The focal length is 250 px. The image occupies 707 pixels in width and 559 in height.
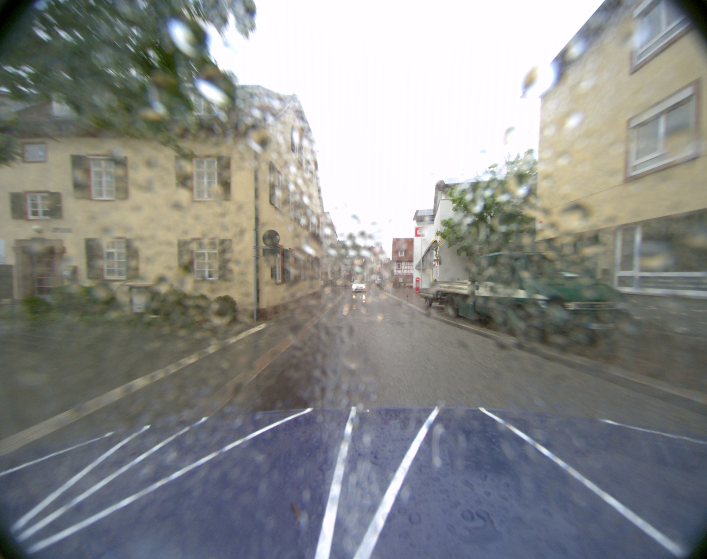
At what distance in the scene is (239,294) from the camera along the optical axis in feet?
29.4

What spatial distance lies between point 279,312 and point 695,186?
12.7 meters

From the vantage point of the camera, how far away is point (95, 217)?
29.7 ft

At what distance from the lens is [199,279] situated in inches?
359

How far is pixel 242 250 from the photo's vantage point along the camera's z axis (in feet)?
29.1

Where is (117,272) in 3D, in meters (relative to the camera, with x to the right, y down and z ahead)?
(-8.80, -0.35, 9.21)

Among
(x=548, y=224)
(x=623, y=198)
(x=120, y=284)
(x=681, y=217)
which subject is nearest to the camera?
(x=681, y=217)

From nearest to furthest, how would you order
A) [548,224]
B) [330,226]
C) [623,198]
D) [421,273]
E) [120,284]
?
[623,198], [120,284], [548,224], [421,273], [330,226]

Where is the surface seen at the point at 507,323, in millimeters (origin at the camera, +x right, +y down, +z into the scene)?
(3863, 1039, 6294)

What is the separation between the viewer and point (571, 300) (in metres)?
5.09

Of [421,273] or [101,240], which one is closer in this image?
[101,240]

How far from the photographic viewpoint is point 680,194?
6.34 meters

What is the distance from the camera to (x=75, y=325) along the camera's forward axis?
7.38 meters

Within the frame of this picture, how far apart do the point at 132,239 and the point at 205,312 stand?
4306mm

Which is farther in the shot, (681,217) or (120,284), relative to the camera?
(120,284)

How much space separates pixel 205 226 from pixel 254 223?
189 centimetres

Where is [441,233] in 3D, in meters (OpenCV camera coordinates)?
(7.05, -3.95, 20.22)

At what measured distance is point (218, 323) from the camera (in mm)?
8085

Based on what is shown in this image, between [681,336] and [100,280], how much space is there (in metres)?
18.1

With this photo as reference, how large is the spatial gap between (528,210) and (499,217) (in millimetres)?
5383

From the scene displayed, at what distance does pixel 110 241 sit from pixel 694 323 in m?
17.8

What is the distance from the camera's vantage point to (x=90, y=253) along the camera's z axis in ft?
29.6

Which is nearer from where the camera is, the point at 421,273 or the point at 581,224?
the point at 581,224
